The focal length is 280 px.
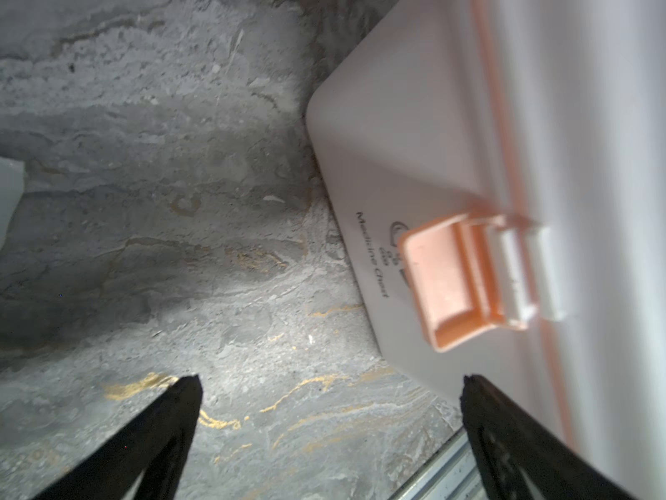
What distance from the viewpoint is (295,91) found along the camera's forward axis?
0.607ft

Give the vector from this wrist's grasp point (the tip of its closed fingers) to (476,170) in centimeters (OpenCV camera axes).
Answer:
(5.1, -7.3, 0.0)

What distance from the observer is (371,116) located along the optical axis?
0.129 m

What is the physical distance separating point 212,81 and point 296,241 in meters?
0.102

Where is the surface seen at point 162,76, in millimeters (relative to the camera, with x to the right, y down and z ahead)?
(-92, -88, 147)

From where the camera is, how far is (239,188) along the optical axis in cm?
16.9

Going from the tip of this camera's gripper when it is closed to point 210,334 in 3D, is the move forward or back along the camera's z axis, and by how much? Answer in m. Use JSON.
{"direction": "forward", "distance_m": 0.066}

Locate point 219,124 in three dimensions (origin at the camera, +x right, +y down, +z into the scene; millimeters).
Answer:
(-67, -69, 162)

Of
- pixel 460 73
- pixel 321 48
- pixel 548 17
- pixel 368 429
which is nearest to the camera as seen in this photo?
pixel 548 17

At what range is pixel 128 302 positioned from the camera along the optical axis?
144 mm

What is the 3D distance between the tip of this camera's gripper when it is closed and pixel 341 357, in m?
0.115

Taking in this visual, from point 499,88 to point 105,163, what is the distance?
6.72 inches

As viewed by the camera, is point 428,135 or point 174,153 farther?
point 174,153

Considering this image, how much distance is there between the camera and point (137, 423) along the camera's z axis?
0.245 ft

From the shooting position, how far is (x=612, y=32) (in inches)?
2.44

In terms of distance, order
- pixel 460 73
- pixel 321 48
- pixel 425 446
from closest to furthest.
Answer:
pixel 460 73
pixel 321 48
pixel 425 446

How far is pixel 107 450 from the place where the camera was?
0.218 ft

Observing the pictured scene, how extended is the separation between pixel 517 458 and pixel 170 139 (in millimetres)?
188

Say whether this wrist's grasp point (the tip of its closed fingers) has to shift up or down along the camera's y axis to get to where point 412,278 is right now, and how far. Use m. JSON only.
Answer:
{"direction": "up", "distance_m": 0.037}

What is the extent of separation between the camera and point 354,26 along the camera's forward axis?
0.208 m

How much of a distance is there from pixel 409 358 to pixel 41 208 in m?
0.212

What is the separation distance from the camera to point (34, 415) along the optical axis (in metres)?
0.128

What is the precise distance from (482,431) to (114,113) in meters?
0.200

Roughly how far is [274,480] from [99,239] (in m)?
0.170

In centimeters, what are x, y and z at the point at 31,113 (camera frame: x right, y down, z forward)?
(-13.5, -5.7, 12.3)

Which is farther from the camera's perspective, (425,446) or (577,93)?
(425,446)
